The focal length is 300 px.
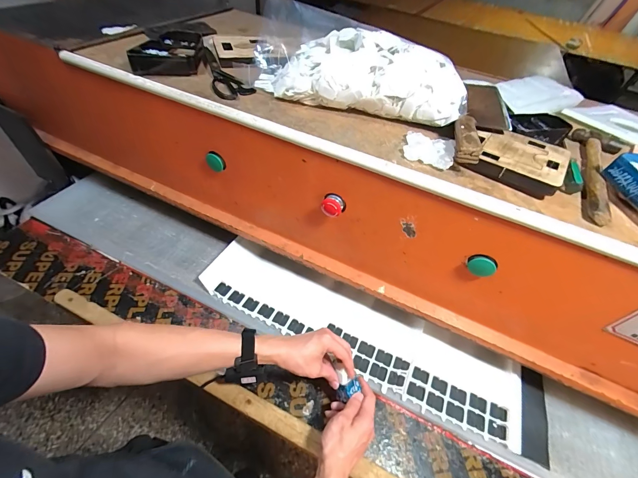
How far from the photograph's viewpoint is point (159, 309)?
678mm

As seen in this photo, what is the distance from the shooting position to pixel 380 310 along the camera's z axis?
26.95 inches

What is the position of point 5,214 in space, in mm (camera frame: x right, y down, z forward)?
(-1872, -149, 1772)

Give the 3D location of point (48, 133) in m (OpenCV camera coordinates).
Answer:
(-0.746, -0.291, 0.821)

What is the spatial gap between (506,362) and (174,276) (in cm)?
76.8

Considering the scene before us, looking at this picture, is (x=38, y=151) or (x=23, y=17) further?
(x=38, y=151)

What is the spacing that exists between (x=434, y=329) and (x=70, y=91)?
0.972 meters

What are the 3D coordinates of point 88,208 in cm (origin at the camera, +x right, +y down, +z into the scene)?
(-63.4, -8.3, 81.8)

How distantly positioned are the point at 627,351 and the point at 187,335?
0.690 meters

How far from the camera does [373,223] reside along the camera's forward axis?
0.528m

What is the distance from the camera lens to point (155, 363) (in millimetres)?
419

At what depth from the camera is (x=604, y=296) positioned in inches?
16.74

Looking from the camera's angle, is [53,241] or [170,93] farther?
[53,241]

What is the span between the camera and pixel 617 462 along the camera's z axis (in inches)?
21.54

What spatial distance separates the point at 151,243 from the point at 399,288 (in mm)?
619

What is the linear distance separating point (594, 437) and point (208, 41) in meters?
1.165

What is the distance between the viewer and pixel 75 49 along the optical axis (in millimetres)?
595

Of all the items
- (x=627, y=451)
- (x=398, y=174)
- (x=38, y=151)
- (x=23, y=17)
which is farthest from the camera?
(x=38, y=151)

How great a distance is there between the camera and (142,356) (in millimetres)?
413

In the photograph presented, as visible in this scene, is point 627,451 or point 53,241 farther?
point 53,241

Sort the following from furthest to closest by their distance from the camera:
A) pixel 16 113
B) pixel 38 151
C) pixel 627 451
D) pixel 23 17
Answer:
1. pixel 38 151
2. pixel 16 113
3. pixel 23 17
4. pixel 627 451

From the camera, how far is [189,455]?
0.453 meters

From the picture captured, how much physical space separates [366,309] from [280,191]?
0.333 meters
